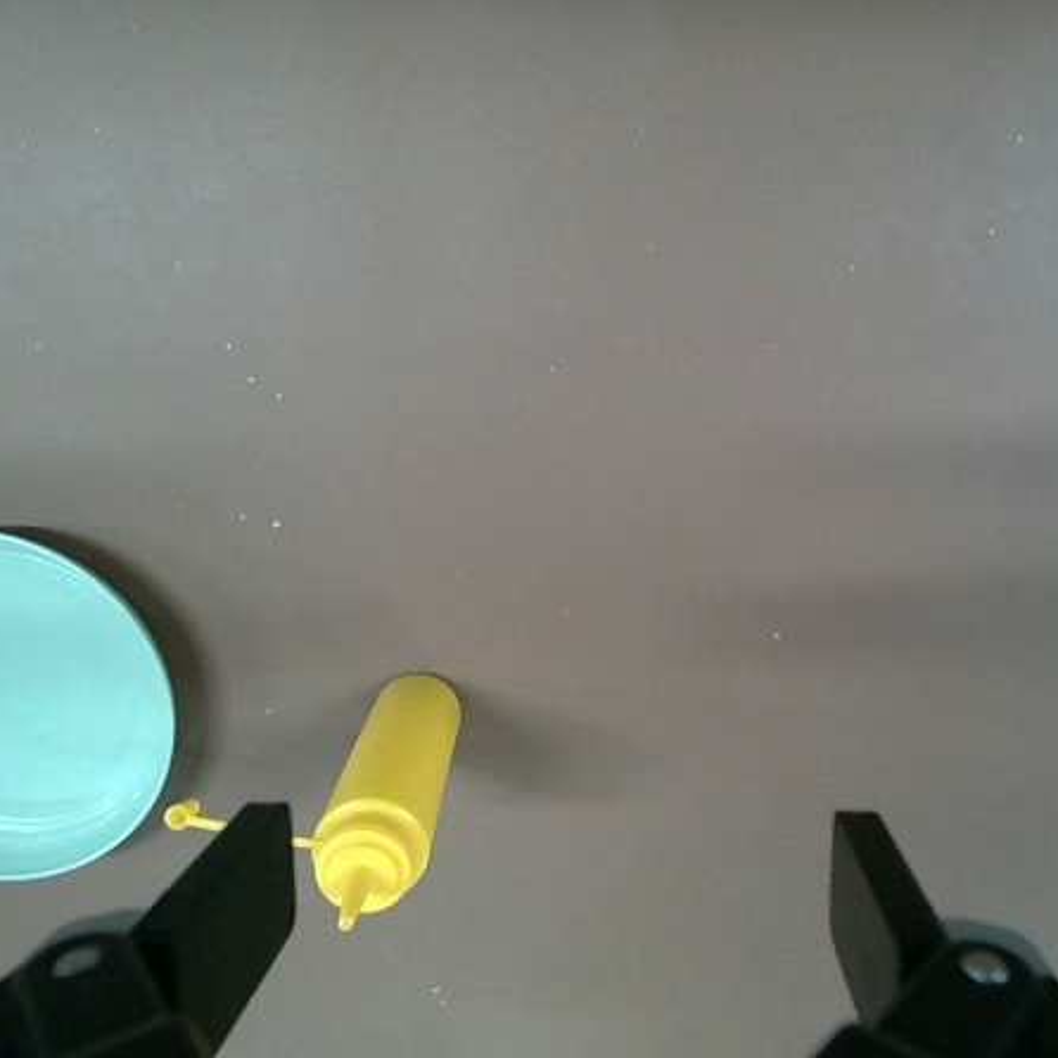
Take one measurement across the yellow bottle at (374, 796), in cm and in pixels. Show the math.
Physical size ≈ 4.5 cm
Opposite edges: (340, 780), (435, 824)
Size in the image = √((435 - 340)² + (824 - 780)²) = 105 px
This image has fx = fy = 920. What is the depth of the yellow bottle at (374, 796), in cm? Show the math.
Depth = focal length × physical size / size in the image = 920 × 4.5 / 105 = 39.4 cm
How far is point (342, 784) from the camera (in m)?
0.399
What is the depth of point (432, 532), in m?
0.489
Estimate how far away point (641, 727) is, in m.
0.512
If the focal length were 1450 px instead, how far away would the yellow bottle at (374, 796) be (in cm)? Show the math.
Depth = focal length × physical size / size in the image = 1450 × 4.5 / 105 = 62.1 cm
